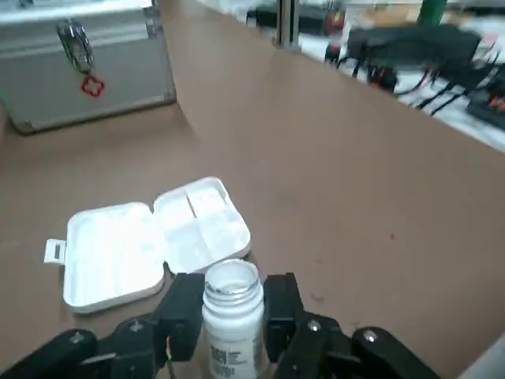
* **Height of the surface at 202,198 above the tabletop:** 1.7 centimetres
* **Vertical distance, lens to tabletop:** 23.0 centimetres
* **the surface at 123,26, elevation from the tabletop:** 13.0 centimetres
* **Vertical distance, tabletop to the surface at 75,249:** 2.2 centimetres
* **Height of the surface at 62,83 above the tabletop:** 6.9 centimetres
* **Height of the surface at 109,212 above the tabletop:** 1.9 centimetres
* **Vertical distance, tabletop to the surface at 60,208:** 0.0 centimetres
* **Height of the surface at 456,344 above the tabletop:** 0.0 centimetres
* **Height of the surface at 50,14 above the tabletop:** 15.4 centimetres
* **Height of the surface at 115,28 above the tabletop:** 12.9 centimetres
